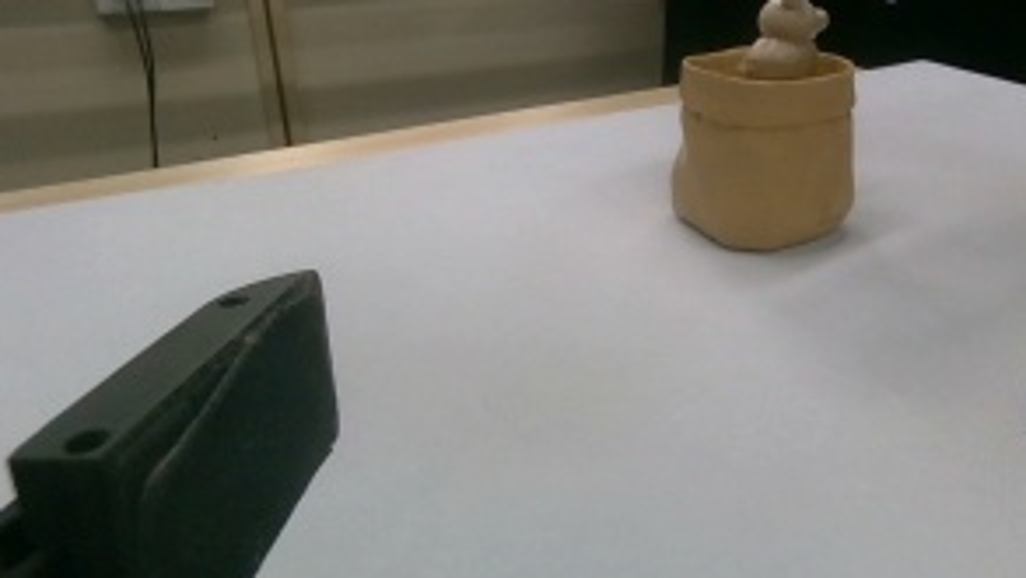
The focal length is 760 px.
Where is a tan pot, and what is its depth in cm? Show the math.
Pixel: (761, 169)
Edges: (681, 150), (849, 150)
Apparent span = 849 - 681 = 168 px
True span ≈ 7.4 cm
Depth = focal length * true span / apparent span = 760 * 7.4 / 168 = 33.5 cm
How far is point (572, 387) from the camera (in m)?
0.250
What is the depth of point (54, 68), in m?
1.215
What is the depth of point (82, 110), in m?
1.260
